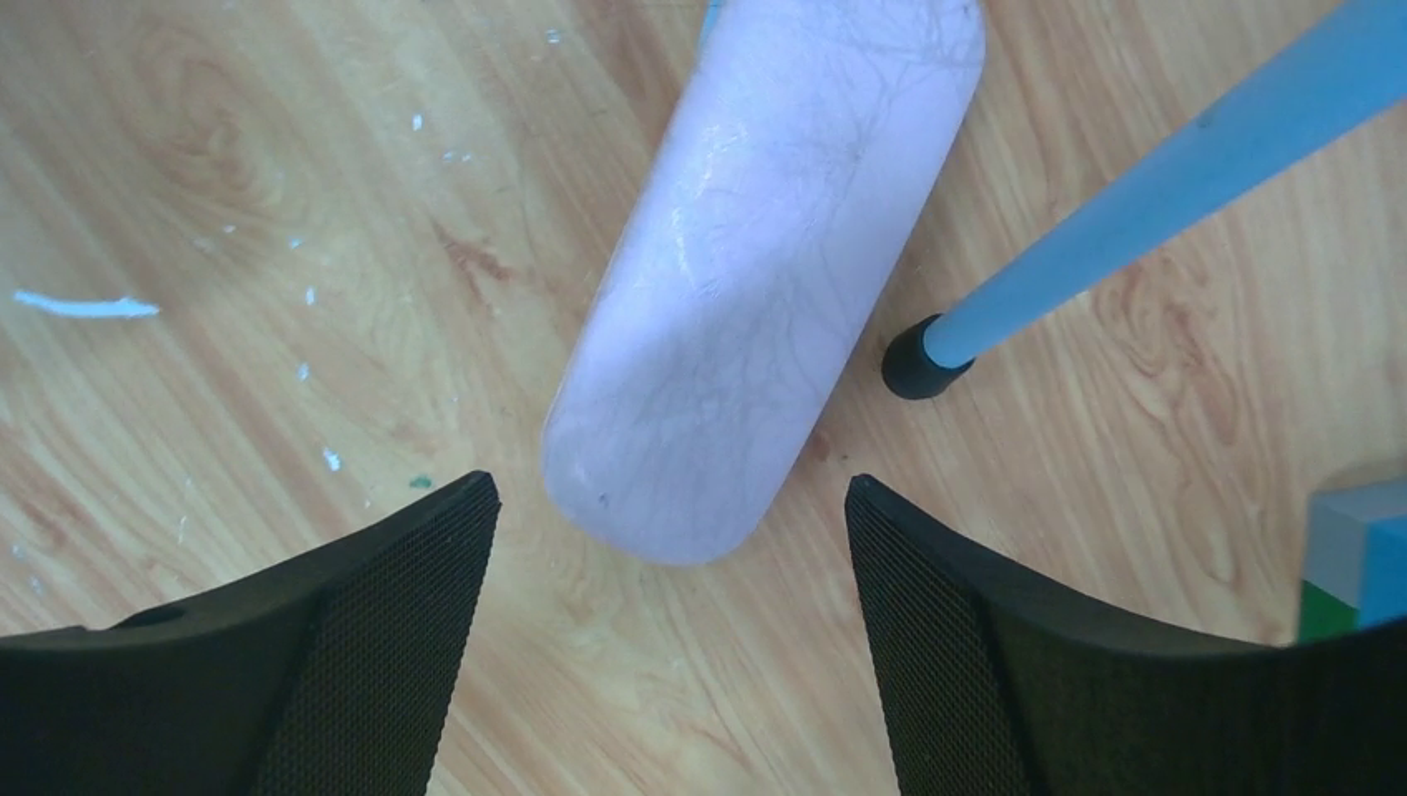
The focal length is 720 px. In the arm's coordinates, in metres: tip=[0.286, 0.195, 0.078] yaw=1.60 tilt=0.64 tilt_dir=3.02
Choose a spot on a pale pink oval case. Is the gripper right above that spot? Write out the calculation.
Pale pink oval case: at (833, 83)
Where the gripper would land: (661, 452)
Gap right in the picture: about 0.037 m
Gap up in the picture: about 0.082 m
Picture right, in the arm's axes = (cos(yaw), sin(yaw)) = (cos(1.60), sin(1.60)) = (-0.029, 1.000)
Picture up, in the arm's axes = (-sin(yaw), cos(yaw)) = (-1.000, -0.029)
Move = gap right * picture right + gap up * picture up = 0.037 * (-0.029, 1.000) + 0.082 * (-1.000, -0.029) = (-0.083, 0.035) m
Goal = tip + move = (0.286, 0.195) + (-0.083, 0.035) = (0.203, 0.230) m
Length of the move = sqrt((-0.083)^2 + 0.035^2) = 0.090 m
Lined up (within 0.02 m)? 0.090 >= 0.02, so no
